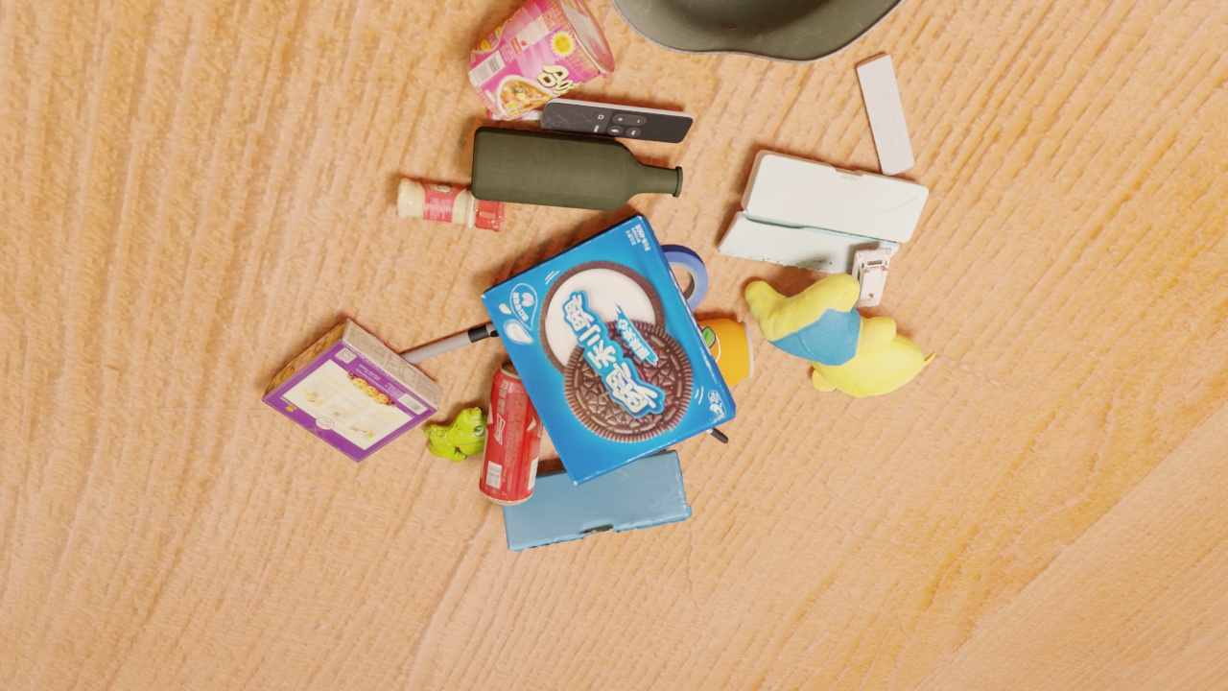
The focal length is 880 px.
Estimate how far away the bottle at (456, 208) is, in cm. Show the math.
Opposite edges: (397, 197), (504, 212)
Physical size parallel to the image plane ≈ 11.0 cm
Apparent size = √((504 - 397)² + (212 - 197)²) = 108 px
Distance from the camera = focal length × physical size / apparent size = 880 × 11.0 / 108 = 89.6 cm
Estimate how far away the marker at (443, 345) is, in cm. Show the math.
Opposite edges: (403, 358), (495, 327)
Physical size parallel to the image plane ≈ 11.1 cm
Apparent size = √((495 - 403)² + (358 - 327)²) = 97 px
Distance from the camera = focal length × physical size / apparent size = 880 × 11.1 / 97 = 100.7 cm
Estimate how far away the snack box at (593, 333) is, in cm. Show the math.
Opposite edges: (562, 252), (660, 450)
Physical size parallel to the image plane ≈ 23.9 cm
Apparent size = √((660 - 562)² + (450 - 252)²) = 221 px
Distance from the camera = focal length × physical size / apparent size = 880 × 23.9 / 221 = 95.2 cm
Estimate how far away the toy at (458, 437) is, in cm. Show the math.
Opposite edges: (427, 449), (486, 422)
Physical size parallel to the image plane ≈ 7.9 cm
Apparent size = √((486 - 427)² + (449 - 422)²) = 65 px
Distance from the camera = focal length × physical size / apparent size = 880 × 7.9 / 65 = 107.0 cm
